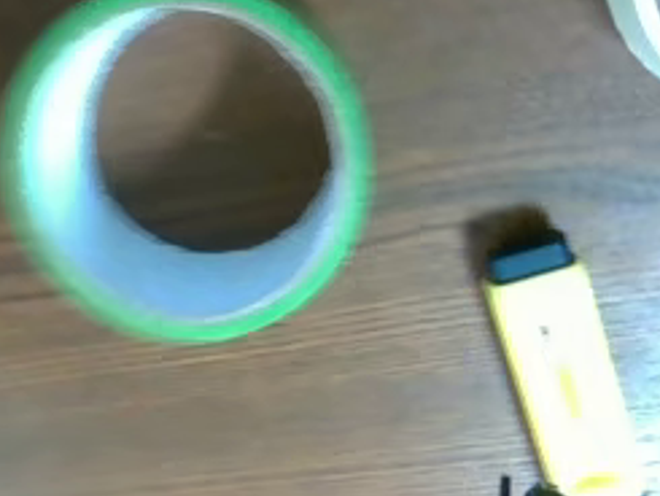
A string stretched from point 297,429 to point 537,316 would measure 8 centimetres.
Comparing point 319,76 and point 127,481, the more distant object is point 127,481.
Point 558,408 lies at a distance from point 216,184 of about 12 centimetres.
Along the camera's viewing axis, point 216,184 is 26 centimetres out.
The camera is separated from point 558,408 by 27 centimetres.
Point 402,297 has a depth from the camera of 27 centimetres.
Taking depth into account, point 127,481 and point 402,297 are 11 centimetres apart.
